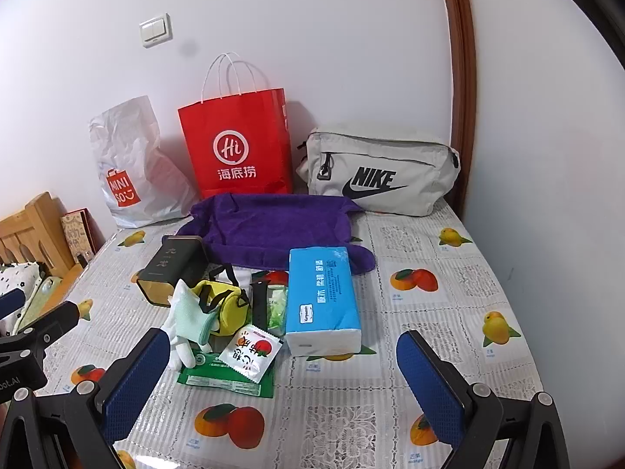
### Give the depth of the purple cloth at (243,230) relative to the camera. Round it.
Approximately 56 centimetres.

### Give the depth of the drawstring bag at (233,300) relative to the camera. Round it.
Approximately 34 centimetres.

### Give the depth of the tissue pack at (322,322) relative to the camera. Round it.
Approximately 29 centimetres.

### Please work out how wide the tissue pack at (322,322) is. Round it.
Probably around 8 centimetres.

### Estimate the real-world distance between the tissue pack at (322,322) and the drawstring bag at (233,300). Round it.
It comes to 12 centimetres.

